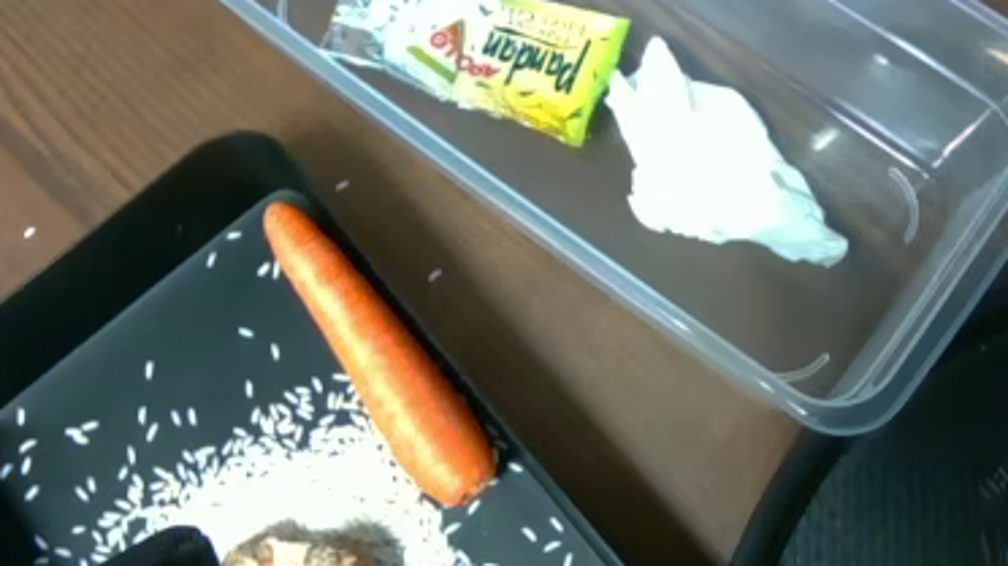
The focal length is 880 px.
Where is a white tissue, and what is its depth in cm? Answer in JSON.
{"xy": [719, 190], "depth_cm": 31.1}
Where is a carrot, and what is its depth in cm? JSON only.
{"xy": [418, 410], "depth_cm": 30.7}
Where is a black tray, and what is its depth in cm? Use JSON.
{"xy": [109, 301], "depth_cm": 34.0}
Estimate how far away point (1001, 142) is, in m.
0.282
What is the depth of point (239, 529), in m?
0.320
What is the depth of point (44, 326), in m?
0.329
